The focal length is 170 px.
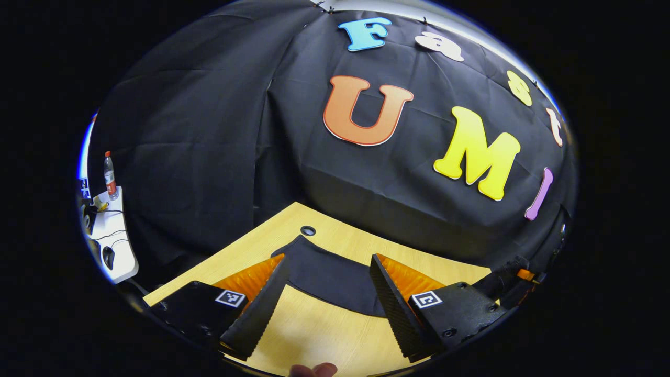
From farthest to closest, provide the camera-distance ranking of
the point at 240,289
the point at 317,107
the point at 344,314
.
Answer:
the point at 317,107
the point at 344,314
the point at 240,289

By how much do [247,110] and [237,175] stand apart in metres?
0.33

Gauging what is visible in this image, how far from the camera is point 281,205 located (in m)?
0.79

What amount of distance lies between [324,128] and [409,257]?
640 millimetres

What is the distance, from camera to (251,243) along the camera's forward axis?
412 mm

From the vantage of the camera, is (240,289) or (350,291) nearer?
(240,289)

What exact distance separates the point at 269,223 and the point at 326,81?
26.09 inches

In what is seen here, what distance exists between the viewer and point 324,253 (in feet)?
1.40

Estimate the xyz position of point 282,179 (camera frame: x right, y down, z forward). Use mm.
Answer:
(-233, -64, 739)

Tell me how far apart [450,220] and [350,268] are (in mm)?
427

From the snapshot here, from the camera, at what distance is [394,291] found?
0.08 meters

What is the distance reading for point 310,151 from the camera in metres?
0.64

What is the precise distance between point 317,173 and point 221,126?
457 mm

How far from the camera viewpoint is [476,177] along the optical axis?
438 millimetres

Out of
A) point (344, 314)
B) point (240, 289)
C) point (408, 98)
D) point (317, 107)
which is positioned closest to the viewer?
point (240, 289)

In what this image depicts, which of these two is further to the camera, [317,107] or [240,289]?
[317,107]

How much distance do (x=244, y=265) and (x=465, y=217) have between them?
737 mm

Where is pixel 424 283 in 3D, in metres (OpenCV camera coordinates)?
(0.061, 0.070, 0.085)

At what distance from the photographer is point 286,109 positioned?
595mm

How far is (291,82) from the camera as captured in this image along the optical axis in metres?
0.55

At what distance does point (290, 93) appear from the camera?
568 millimetres

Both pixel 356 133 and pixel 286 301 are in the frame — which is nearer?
pixel 286 301

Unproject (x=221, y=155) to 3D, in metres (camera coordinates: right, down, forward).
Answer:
(-0.467, -0.169, 0.566)
